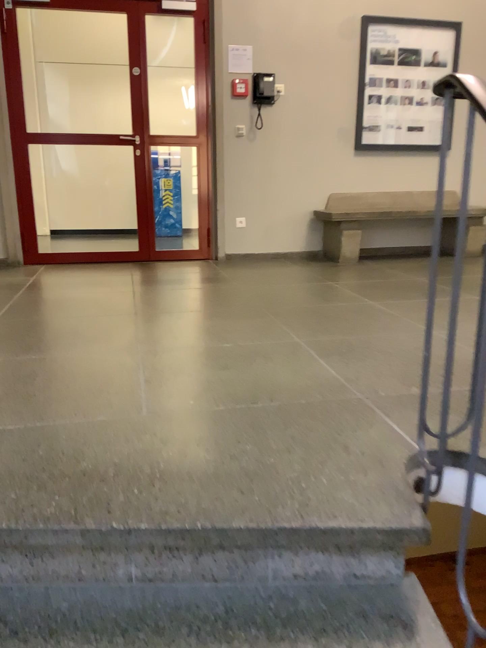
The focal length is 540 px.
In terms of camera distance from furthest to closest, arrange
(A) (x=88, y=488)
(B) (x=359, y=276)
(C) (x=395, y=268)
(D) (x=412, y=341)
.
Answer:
(C) (x=395, y=268) → (B) (x=359, y=276) → (D) (x=412, y=341) → (A) (x=88, y=488)

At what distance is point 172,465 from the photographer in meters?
1.37

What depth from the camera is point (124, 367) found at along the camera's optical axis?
6.87ft

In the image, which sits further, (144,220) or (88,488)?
(144,220)

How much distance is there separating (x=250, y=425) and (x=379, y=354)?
861mm

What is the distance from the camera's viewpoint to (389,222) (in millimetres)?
4625

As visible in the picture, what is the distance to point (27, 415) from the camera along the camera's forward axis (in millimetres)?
1677

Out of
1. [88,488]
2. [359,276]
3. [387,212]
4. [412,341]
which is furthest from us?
[387,212]

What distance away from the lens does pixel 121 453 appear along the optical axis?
143 centimetres

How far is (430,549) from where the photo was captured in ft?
4.27

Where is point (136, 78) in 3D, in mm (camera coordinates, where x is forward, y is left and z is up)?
(4535, 888, 2010)

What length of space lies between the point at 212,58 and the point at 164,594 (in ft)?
14.6

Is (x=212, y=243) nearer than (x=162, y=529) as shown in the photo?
No

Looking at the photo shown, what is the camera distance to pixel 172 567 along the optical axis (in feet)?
3.99

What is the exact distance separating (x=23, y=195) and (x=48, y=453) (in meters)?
3.71

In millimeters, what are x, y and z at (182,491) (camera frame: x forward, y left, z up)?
(1260, 140, -408)

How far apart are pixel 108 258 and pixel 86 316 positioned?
2074 mm

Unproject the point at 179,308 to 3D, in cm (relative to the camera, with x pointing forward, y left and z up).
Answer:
(303, 35, 5)

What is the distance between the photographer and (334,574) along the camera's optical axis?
1.22 metres

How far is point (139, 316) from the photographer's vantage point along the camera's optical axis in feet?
9.44

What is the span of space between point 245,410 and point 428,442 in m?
0.55

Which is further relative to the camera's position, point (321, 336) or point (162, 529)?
point (321, 336)

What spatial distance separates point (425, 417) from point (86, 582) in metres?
1.07
